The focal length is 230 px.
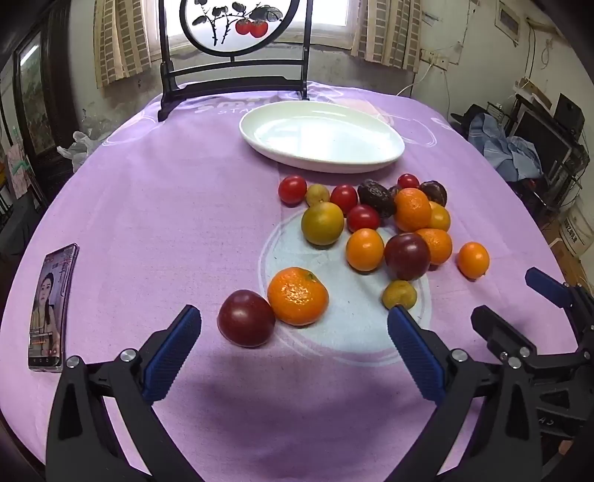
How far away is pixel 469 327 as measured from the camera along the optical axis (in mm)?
158

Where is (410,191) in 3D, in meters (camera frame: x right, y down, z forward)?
(0.116, -0.052, 0.201)

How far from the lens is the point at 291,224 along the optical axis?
0.743 ft

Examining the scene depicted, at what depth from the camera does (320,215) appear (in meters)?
0.193

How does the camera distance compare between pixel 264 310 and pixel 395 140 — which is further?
pixel 395 140

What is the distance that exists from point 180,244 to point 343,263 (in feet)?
0.513

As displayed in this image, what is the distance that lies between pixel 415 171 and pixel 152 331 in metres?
0.393

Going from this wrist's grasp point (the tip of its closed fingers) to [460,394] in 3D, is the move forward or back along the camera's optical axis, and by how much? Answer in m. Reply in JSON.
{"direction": "back", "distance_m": 0.087}

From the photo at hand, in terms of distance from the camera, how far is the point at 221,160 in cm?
29.3

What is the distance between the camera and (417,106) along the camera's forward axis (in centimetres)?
52.3

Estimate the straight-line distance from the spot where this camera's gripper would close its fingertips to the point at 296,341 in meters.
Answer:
0.043

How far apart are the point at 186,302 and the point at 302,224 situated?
120mm

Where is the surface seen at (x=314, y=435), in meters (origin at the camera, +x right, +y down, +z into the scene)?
(0.014, 0.127, 0.112)

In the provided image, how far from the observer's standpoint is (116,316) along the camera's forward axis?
0.496 ft

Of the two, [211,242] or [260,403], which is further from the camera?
[211,242]

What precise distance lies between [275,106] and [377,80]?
943 mm

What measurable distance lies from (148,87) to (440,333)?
146.5 centimetres

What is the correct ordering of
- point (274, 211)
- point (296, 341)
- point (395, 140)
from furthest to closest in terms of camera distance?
1. point (395, 140)
2. point (274, 211)
3. point (296, 341)

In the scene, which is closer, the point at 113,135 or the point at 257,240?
the point at 257,240

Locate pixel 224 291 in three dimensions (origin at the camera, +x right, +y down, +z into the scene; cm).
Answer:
(-5.6, 3.9, 17.8)

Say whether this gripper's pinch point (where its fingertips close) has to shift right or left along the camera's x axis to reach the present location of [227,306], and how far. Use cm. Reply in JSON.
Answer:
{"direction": "left", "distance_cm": 4.1}

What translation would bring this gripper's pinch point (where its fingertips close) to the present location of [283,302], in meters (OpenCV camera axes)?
(-0.006, 0.004, 0.016)

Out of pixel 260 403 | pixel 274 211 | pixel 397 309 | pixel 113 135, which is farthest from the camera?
pixel 113 135

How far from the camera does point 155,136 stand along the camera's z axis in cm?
34.5

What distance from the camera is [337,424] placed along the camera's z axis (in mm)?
116

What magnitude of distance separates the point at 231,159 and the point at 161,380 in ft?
0.947

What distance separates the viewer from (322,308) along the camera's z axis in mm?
151
